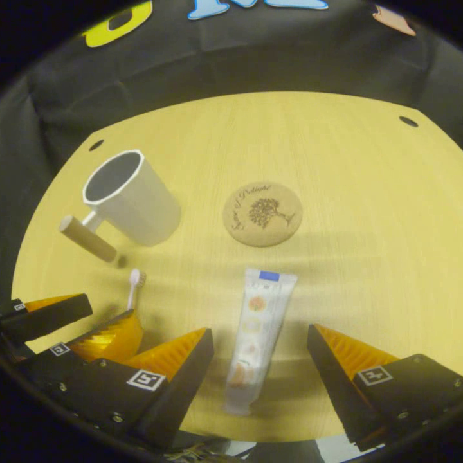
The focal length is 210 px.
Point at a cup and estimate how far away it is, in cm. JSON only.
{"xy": [127, 197], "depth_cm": 15.6}
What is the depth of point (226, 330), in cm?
19.0
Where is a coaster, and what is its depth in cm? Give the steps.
Pixel: (262, 209)
Endpoints: (222, 214), (301, 214)
Size in the image = 301 - 222 = 79 px
True size ~ 9.6 cm
Distance from the camera = focal length * true size / size in the image = 210 * 9.6 / 79 = 25.5 cm
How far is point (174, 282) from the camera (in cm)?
21.8
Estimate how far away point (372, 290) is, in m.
0.193
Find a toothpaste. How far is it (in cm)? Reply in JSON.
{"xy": [247, 372], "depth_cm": 14.8}
